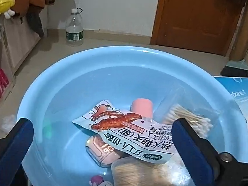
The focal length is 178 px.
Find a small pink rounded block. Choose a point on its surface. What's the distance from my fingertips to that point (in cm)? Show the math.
Where the fingertips would meet: at (101, 115), depth ≈ 13.1 cm
Small pink rounded block: at (142, 106), depth ≈ 26.2 cm
Ahead = object depth - fingertip depth = 26.2 - 13.1 = 13.1 cm
Right of the fingertips ≈ 6.2 cm
Down from the fingertips ≈ 2.2 cm
Total distance = √(ahead² + right² + down²) = √(13.1² + 6.2² + 2.2²) = 14.7 cm
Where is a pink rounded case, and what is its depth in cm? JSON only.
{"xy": [100, 151], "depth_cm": 20.4}
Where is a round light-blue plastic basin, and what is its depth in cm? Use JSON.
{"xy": [59, 76], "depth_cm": 22.9}
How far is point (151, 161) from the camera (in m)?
0.152
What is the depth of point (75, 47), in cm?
156.2
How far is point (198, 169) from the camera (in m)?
0.067
